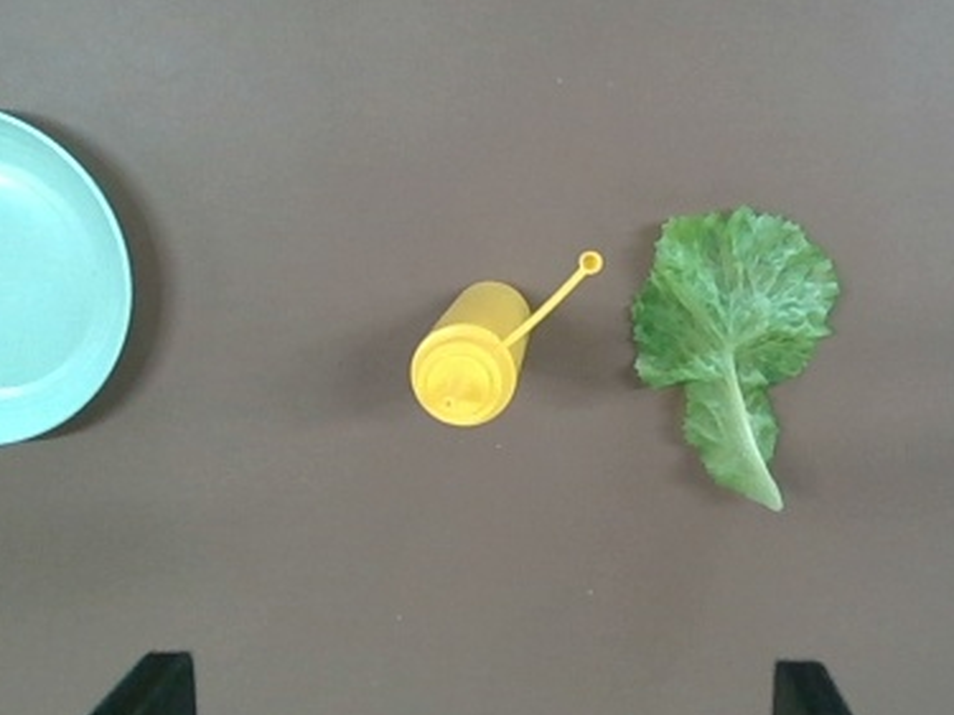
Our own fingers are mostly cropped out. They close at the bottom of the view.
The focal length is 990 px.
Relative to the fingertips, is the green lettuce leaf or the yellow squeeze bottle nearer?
The yellow squeeze bottle is nearer.
